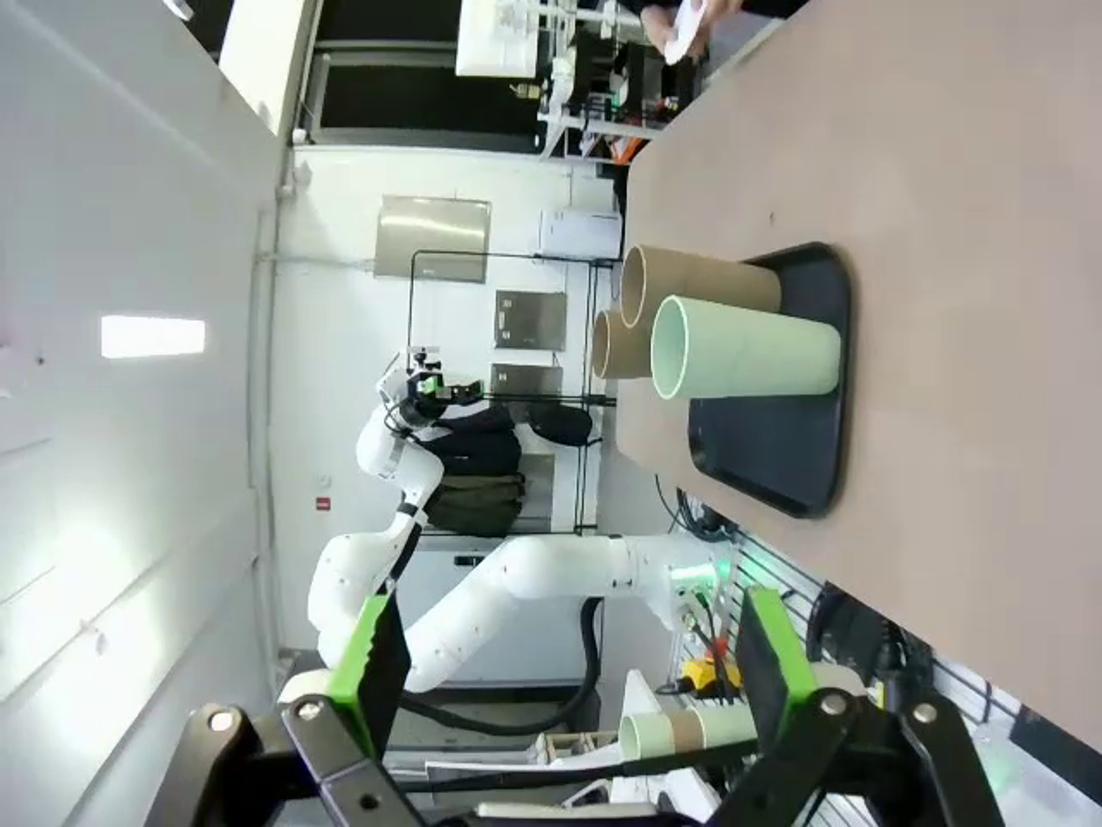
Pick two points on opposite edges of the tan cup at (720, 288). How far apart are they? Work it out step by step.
Actual span ≈ 16.8 cm
Opposite edges: (622, 288), (779, 288)
Span in the image = 779 - 622 = 157 px
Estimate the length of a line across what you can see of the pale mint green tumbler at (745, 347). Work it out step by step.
Actual span ≈ 7.2 cm
Opposite edges: (745, 309), (745, 395)
Span in the image = 395 - 309 = 86 px
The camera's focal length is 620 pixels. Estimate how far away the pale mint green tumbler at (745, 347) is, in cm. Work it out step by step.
Distance from the camera = focal length × actual span / span in the image = 620 × 7.2 / 86 = 51.9 cm
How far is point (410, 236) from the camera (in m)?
4.19
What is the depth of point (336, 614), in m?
0.99
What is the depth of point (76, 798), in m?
1.51
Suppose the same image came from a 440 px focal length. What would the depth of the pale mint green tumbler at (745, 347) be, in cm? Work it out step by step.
Distance from the camera = focal length × actual span / span in the image = 440 × 7.2 / 86 = 36.8 cm
